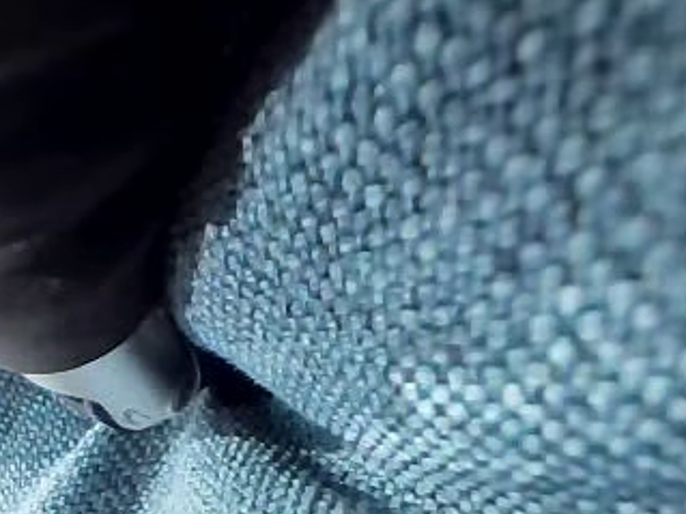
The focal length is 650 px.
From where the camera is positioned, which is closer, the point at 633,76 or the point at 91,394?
the point at 633,76

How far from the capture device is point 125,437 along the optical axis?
8.6 centimetres

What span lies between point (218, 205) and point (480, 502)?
1.26 inches

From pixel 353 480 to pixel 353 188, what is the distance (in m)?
0.030

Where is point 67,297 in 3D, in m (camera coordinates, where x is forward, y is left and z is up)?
(0.057, 0.025, -0.004)

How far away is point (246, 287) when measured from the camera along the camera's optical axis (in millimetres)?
56

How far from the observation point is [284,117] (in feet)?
0.155

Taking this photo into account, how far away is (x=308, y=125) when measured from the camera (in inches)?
1.84

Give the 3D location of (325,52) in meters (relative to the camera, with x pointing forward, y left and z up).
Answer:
(0.045, 0.001, 0.013)

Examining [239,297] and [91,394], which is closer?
[239,297]

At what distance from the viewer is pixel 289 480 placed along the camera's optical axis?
6.8 centimetres

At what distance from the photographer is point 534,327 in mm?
45

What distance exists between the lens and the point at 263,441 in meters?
0.075

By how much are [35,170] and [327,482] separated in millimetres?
42

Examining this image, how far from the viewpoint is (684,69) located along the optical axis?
0.040 m

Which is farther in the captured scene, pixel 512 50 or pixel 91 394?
pixel 91 394

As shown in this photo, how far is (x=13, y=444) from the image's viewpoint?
94mm

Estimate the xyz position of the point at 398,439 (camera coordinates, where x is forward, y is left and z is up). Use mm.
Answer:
(53, -5, -15)

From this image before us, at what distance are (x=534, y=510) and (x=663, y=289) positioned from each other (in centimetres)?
1.9

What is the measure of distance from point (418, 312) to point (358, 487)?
0.023 m
